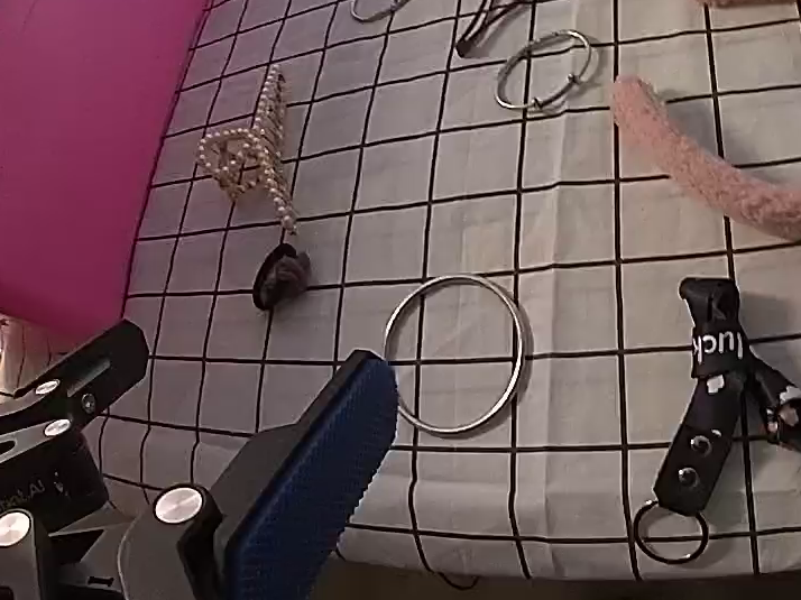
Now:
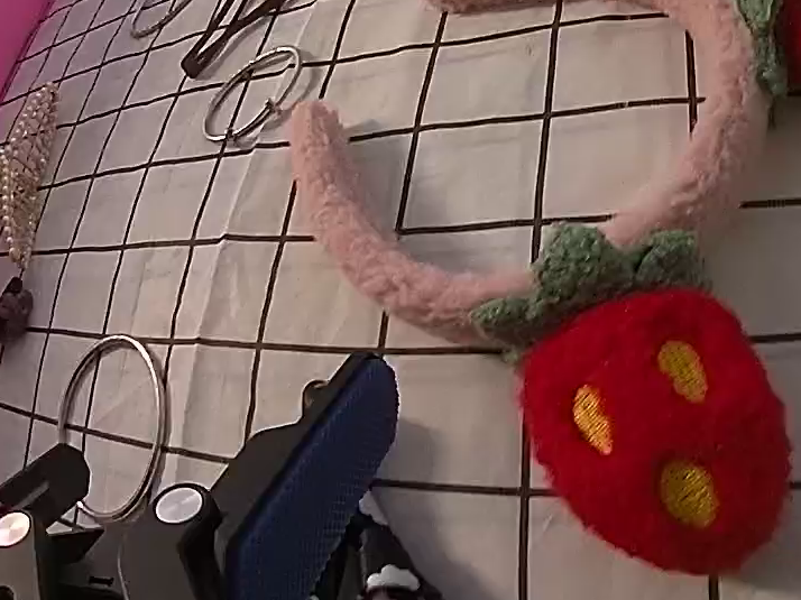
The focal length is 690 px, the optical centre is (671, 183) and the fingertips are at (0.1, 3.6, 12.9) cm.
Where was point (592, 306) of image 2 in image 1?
out of view
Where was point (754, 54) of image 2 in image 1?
out of view
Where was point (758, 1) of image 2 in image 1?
out of view
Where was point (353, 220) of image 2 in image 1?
[716, 159]
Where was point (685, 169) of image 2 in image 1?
out of view
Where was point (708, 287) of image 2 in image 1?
out of view
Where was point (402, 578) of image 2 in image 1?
[797, 392]
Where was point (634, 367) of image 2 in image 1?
out of view
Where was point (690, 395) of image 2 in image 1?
out of view
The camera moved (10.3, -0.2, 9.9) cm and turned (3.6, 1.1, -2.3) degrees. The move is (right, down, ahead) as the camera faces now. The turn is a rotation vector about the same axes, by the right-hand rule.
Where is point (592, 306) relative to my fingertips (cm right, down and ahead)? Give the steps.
Same point in image 1: out of view, so can't triangulate
Depth ≈ 15.2 cm
Right of the camera = (x - centre x) * depth / focal length = (592 - 671) * 15.2 / 690 = -1.7 cm
Down from the camera = (y - centre y) * depth / focal length = (306 - 183) * 15.2 / 690 = 2.7 cm
From the fingertips = (right, down, depth) - fingertips = (-1.7, 2.7, 15.2) - (0.1, 3.6, 12.9) = (-1.8, -0.9, 2.3) cm
Between the fingers? no
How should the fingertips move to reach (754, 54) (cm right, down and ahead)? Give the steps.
Same point in image 1: out of view, so can't triangulate
Depth ≈ 18.3 cm
Right of the camera = (x - centre x) * depth / focal length = (754 - 671) * 18.3 / 690 = 2.2 cm
Down from the camera = (y - centre y) * depth / focal length = (54 - 183) * 18.3 / 690 = -3.4 cm
From the fingertips = (right, down, depth) - fingertips = (2.2, -3.4, 18.3) - (0.1, 3.6, 12.9) = (2.1, -7.0, 5.4) cm
Between the fingers? no
